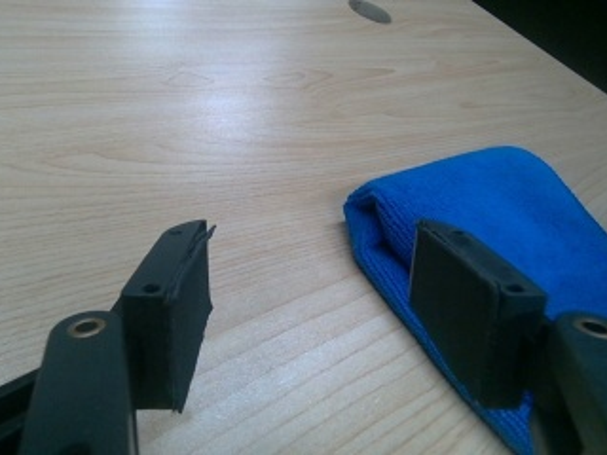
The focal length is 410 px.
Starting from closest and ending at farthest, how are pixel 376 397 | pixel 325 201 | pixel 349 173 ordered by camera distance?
pixel 376 397, pixel 325 201, pixel 349 173

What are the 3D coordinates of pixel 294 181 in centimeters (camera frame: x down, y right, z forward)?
(-2.5, -0.5, 22.0)

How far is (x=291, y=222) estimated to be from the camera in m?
0.199

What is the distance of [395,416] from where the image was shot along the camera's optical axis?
6.11 inches

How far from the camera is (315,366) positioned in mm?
156

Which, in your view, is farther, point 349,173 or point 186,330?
point 349,173

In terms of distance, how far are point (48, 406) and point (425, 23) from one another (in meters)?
0.510

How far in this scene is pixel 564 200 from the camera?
0.251m

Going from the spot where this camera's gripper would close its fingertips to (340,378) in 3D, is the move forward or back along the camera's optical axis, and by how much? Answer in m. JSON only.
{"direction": "forward", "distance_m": 0.043}

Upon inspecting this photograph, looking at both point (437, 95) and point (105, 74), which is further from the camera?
point (437, 95)

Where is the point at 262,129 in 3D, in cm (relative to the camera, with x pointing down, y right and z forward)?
(-5.7, -2.4, 23.8)

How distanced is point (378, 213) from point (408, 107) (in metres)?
0.161

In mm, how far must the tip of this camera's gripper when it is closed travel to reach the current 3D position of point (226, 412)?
63

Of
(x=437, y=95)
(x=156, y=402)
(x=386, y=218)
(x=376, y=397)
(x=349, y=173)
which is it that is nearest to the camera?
(x=156, y=402)

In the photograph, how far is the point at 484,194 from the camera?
8.93 inches

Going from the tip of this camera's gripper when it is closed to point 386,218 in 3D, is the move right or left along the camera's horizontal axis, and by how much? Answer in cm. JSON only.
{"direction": "right", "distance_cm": 3.6}

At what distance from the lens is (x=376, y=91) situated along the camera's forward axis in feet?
1.045

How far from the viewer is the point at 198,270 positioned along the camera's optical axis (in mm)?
87

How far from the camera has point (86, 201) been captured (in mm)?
165

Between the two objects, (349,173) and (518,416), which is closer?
(518,416)

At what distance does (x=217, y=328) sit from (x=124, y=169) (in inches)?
3.47

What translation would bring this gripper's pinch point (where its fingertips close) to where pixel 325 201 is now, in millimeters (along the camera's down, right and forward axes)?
(-21, 11, 103)

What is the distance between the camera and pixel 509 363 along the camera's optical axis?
0.245 feet

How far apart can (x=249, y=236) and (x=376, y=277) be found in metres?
0.060

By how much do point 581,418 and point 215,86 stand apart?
24.2cm

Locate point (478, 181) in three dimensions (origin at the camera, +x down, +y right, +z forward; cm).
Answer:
(-2.5, 9.4, 23.0)

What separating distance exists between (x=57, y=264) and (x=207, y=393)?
0.237ft
